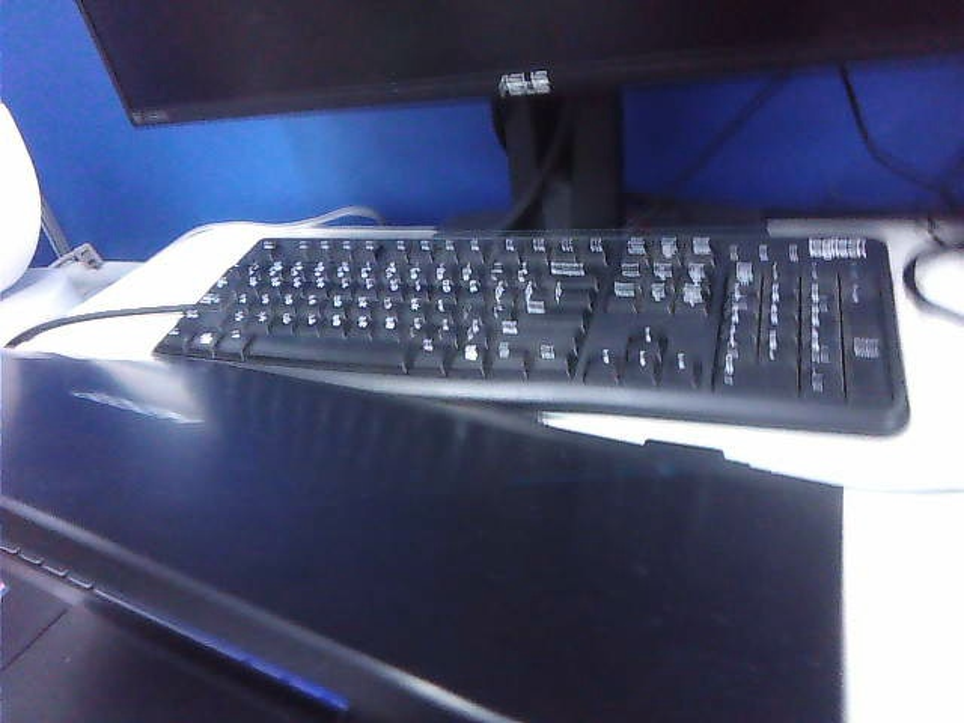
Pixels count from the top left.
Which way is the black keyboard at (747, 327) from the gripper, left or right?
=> Right, that's it.
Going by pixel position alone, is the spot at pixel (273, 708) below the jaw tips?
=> Yes.
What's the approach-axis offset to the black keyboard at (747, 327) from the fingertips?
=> About 25.5 cm, forward only.
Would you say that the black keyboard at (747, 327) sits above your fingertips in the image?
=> Yes.
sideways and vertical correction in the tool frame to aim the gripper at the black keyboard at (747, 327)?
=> You'd move 13.8 cm right and 9.2 cm down.
